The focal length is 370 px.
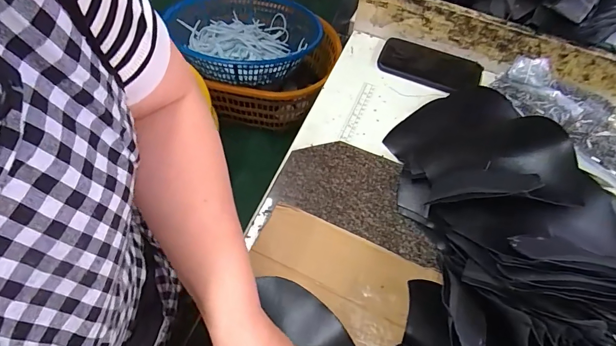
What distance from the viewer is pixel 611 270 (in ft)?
1.038

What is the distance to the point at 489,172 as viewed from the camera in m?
0.432

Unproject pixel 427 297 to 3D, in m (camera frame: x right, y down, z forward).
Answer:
(0.120, 0.125, 0.371)

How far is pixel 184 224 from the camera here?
273 millimetres

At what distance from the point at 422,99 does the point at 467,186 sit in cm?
22.8

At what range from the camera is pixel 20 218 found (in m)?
0.155

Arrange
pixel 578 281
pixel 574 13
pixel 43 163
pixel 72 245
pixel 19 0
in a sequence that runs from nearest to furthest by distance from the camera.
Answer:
pixel 19 0 → pixel 43 163 → pixel 72 245 → pixel 578 281 → pixel 574 13

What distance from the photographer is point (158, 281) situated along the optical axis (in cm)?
34.7

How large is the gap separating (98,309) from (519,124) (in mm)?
505

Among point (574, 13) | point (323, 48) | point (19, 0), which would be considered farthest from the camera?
point (323, 48)

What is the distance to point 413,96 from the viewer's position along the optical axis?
0.612 m

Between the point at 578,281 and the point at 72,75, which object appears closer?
the point at 72,75

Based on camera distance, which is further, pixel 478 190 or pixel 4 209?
pixel 478 190

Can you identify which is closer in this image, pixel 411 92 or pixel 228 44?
pixel 411 92

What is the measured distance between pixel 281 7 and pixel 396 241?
125.0 centimetres

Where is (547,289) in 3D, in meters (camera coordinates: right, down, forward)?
(0.203, 0.099, 0.313)

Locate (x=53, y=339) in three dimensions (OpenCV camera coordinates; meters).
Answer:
(-0.126, 0.083, 0.183)

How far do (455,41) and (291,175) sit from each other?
0.390 m

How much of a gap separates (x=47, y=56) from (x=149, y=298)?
0.791 ft

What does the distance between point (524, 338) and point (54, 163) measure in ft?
1.153

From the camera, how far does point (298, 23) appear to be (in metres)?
1.461

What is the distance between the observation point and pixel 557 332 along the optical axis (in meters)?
0.335

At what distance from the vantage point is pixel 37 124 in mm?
152
